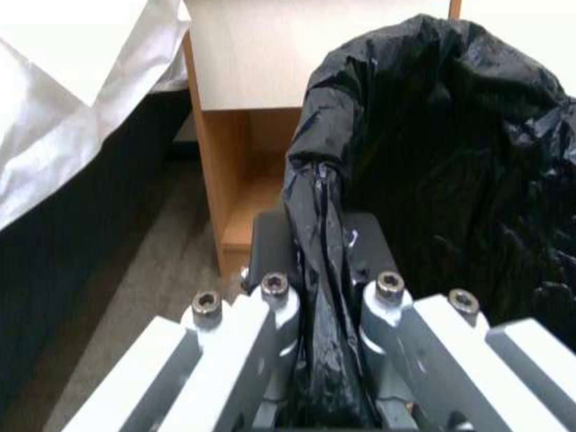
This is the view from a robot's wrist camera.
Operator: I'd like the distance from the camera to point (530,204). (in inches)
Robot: It's 7.5 inches away.
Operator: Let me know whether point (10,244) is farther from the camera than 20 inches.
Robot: No.
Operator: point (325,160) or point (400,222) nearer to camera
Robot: I'd say point (325,160).
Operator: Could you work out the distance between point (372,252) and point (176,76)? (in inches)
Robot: The distance is about 21.7 inches.
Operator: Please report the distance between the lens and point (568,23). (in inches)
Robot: The camera is 30.8 inches from point (568,23).
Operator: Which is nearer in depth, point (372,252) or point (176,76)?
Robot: Point (372,252) is in front.
